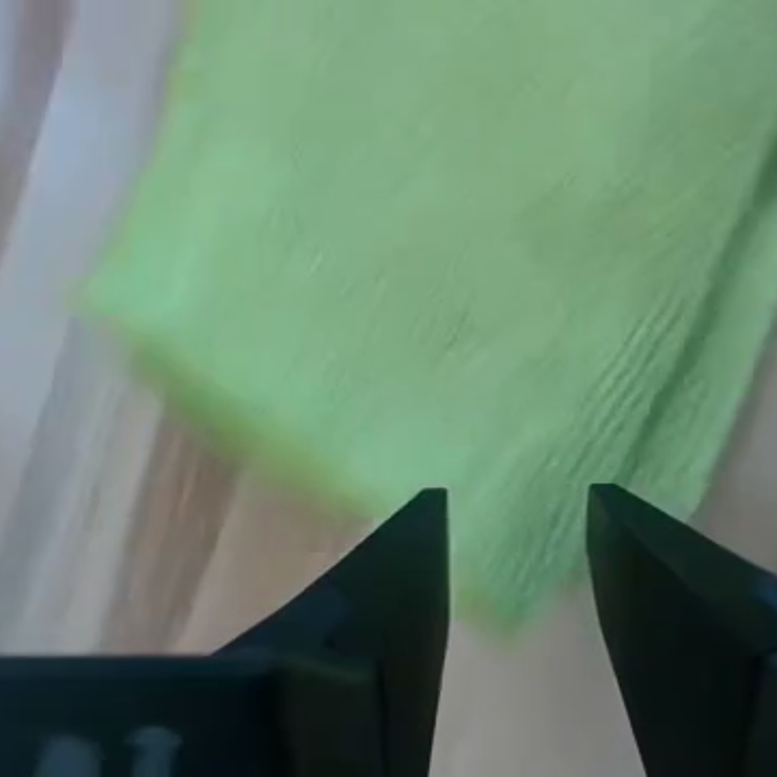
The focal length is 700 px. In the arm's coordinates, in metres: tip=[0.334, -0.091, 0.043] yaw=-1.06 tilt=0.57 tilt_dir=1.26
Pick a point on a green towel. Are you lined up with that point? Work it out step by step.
Green towel: at (445, 279)
Going straight down, the gripper lands at: (589, 493)
Error right in the picture ≈ -0.034 m
Error up in the picture ≈ 0.051 m
Picture right, in the arm's axes = (cos(yaw), sin(yaw)) = (cos(-1.06), sin(-1.06)) = (0.489, -0.872)
Picture up, in the arm's axes = (-sin(yaw), cos(yaw)) = (0.872, 0.489)
Move = error right · picture right + error up · picture up = -0.034 · (0.489, -0.872) + 0.051 · (0.872, 0.489) = (0.028, 0.055) m
Goal = tip + move = (0.334, -0.091) + (0.028, 0.055) = (0.362, -0.036) m
Distance to move = √(0.028² + 0.055²) = 0.062 m
Lined up (within 0.02 m)? 0.062 ≥ 0.02, so no
